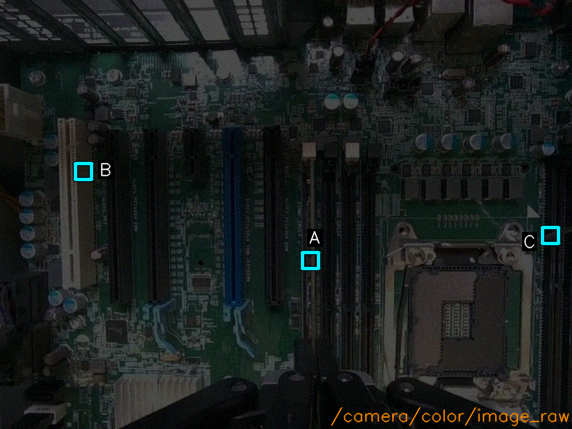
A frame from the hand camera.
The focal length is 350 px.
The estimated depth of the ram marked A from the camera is 7.2 inches.
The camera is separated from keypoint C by 6.3 inches.
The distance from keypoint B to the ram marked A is 4.9 inches.
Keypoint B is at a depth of 7.0 inches.
